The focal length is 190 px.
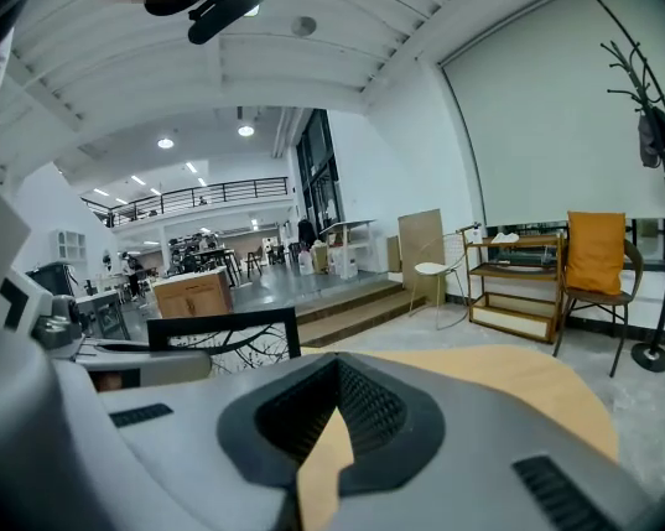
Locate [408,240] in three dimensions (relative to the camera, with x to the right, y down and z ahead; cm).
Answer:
(93.8, -30.5, 219.0)

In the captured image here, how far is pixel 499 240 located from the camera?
1025mm

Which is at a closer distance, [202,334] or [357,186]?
[202,334]

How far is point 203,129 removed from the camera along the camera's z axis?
4598 mm

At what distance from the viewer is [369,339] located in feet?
4.913

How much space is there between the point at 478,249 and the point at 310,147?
5.848m

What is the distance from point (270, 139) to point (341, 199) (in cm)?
413.9

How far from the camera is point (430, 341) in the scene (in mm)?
1277

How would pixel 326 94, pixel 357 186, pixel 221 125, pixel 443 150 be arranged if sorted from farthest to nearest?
pixel 221 125 > pixel 357 186 > pixel 326 94 > pixel 443 150

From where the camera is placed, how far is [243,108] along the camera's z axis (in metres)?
4.133

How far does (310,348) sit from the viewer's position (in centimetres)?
68.8

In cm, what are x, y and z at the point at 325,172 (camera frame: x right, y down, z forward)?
(-21.2, -253.3, 472.3)

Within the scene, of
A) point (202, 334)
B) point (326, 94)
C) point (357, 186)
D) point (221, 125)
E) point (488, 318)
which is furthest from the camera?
point (221, 125)

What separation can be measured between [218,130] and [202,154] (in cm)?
99.8

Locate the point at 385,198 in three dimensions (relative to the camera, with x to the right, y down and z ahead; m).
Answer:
(0.745, -0.936, 2.446)

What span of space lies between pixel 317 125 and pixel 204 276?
17.002 ft

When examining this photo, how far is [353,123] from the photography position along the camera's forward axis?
263.2 centimetres

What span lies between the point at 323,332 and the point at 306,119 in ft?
20.222

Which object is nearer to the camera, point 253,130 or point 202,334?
point 202,334

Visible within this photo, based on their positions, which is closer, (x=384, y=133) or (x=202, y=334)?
(x=202, y=334)

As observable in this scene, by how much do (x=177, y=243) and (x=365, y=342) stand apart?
7.241 metres

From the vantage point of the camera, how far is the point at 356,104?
2.139 m

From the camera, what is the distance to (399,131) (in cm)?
188.8
